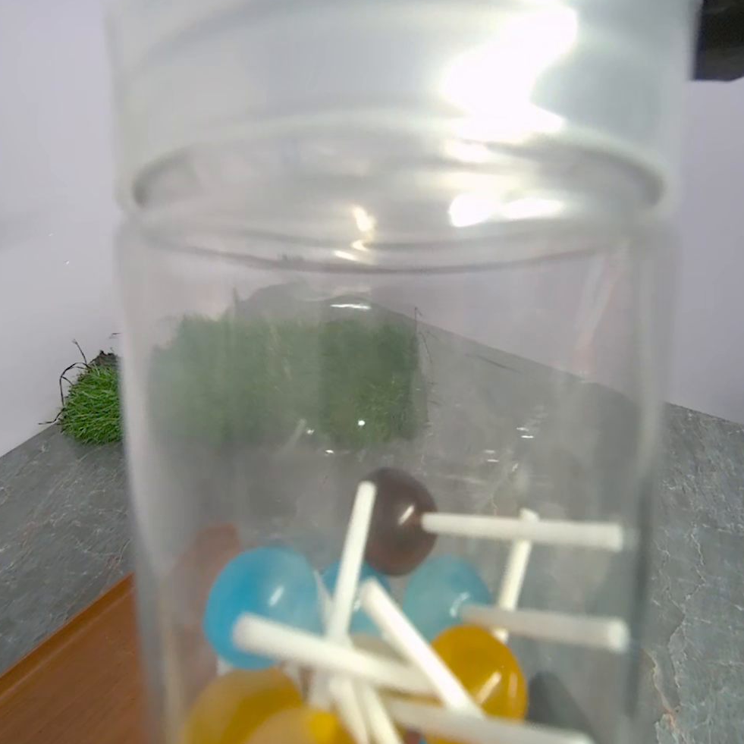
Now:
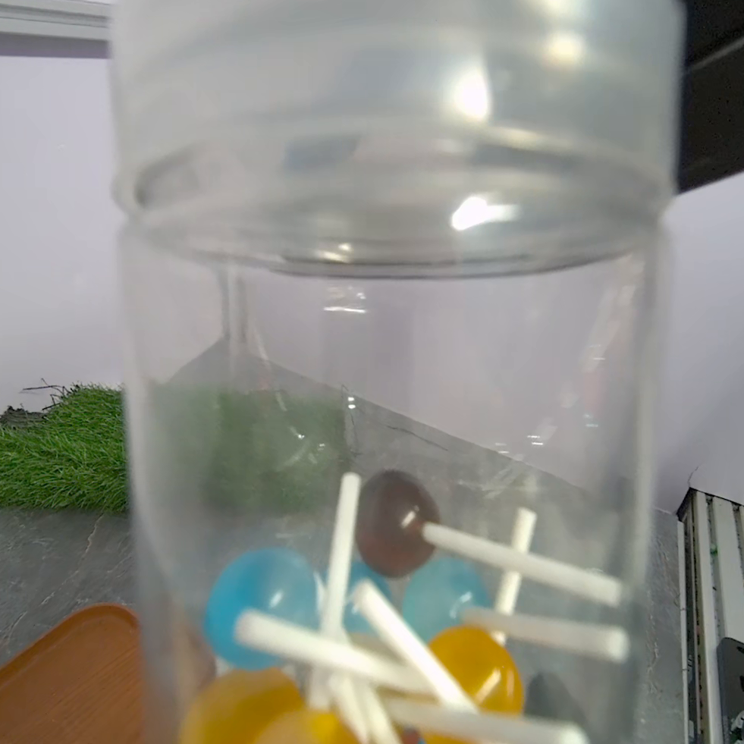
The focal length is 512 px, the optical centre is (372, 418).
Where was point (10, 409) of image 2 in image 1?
[102, 353]
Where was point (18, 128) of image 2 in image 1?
[88, 66]
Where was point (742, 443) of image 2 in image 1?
out of view
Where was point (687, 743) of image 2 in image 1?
out of view
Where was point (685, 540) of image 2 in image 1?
out of view
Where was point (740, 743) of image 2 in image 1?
out of view
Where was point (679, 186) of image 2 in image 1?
moved
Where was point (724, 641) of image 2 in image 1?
out of view
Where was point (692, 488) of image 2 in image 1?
out of view
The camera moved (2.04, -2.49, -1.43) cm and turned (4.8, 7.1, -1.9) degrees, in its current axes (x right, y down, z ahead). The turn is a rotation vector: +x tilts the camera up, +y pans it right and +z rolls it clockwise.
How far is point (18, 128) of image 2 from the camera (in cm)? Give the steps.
Same point in image 1: (88, 66)
Lens distortion: small, but non-square pixels can throw off triangulation
Depth ≈ 51.6 cm
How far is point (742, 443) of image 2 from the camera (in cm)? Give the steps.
Same point in image 1: out of view, so can't triangulate
Depth ≈ 60.3 cm
